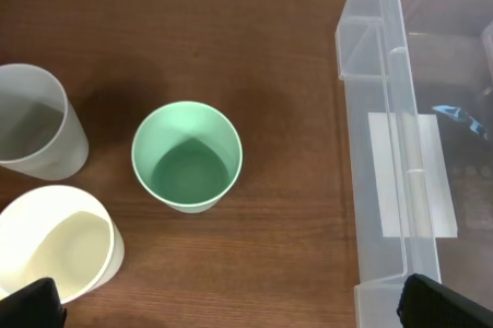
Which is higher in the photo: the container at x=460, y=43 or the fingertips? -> the container at x=460, y=43
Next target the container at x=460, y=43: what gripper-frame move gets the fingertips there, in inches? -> right by 9.9 in, up by 1.1 in, forward by 13.6 in
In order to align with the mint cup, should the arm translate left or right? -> left
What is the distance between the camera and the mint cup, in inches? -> 12.5 in
